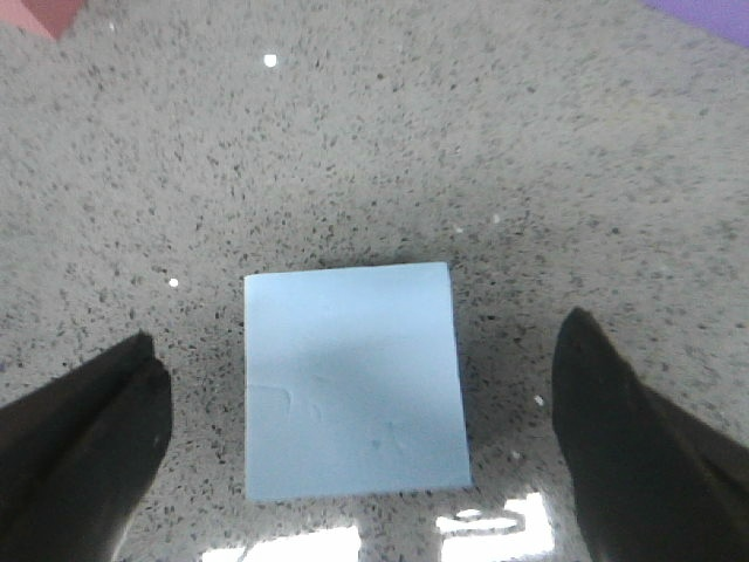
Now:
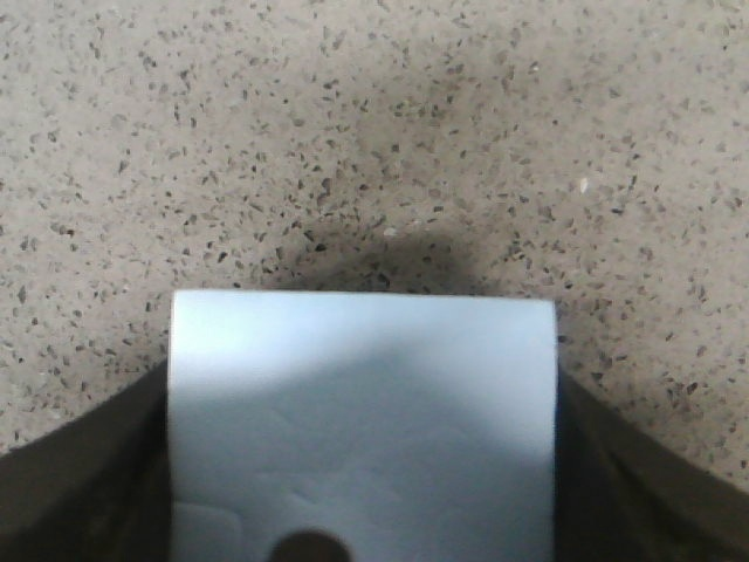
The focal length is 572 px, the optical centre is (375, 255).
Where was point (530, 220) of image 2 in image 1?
[464, 243]
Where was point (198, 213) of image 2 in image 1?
[248, 253]
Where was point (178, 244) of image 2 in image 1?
[236, 273]
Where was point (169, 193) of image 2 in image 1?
[229, 241]
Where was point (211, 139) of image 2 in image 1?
[255, 206]
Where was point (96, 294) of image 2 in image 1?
[182, 309]
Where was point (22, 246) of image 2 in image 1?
[132, 282]
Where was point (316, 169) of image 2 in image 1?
[324, 220]
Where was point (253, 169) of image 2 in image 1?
[283, 222]
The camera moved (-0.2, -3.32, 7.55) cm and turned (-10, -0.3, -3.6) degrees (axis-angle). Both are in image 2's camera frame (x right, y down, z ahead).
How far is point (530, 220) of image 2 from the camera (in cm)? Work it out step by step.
Same point in image 1: (464, 243)
Lens distortion: small
Corrected for the turn = (464, 243) rotated by (10, 0.3, 3.6) degrees = (473, 148)
Parallax in y = 148 - 220 = -72 px
Pixels from centre = 148 - 255 = -107 px
Depth = (focal length * move down - pixels from centre * move ahead) / parallax = (572 * (-3.32) - (-107) * 7.55) / (-72) = (-1899.04 - (-807.85)) / (-72) = -1091.19 / (-72) = 15.2 cm
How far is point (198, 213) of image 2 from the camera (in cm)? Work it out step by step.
Same point in image 1: (248, 253)
Lens distortion: small
Corrected for the turn = (248, 253) rotated by (10, 0.3, 3.6) degrees = (253, 144)
Parallax in y = 144 - 213 = -69 px
Pixels from centre = 144 - 255 = -111 px
Depth = (focal length * move down - pixels from centre * move ahead) / parallax = (572 * (-3.32) - (-111) * 7.55) / (-69) = (-1899.04 - (-838.05)) / (-69) = -1060.99 / (-69) = 15.4 cm
